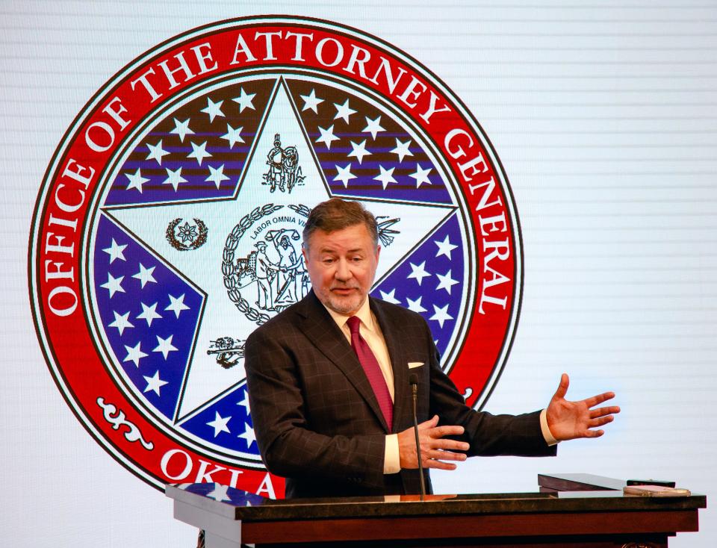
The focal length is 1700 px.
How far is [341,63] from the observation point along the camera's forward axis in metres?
7.43

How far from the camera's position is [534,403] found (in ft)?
24.2

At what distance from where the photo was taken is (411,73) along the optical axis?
752 cm

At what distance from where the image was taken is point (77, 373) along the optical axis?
694 cm

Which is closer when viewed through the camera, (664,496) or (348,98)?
(664,496)

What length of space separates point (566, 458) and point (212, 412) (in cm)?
157

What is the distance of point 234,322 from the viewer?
280 inches

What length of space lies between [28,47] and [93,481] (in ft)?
6.00

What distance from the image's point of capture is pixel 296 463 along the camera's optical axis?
14.0ft

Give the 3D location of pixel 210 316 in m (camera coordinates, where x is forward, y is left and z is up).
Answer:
(7.09, 0.61, -0.18)

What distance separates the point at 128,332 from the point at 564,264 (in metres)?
1.93

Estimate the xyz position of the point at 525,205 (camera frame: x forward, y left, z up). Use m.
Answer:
(7.50, -0.74, 0.30)

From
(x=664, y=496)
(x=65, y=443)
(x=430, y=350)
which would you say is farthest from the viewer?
(x=65, y=443)

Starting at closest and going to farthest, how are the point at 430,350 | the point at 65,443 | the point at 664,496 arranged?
the point at 664,496 → the point at 430,350 → the point at 65,443

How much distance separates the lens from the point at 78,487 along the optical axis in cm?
687

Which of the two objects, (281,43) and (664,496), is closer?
(664,496)

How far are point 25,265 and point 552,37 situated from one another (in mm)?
2555

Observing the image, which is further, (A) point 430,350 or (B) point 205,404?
(B) point 205,404

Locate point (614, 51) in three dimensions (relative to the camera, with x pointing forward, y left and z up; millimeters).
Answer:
(7734, -1163, 1013)

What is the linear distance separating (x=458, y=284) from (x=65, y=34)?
199cm

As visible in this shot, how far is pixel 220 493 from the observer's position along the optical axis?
390 cm

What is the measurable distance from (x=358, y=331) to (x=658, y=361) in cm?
278

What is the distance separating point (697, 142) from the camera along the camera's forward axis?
7.77m
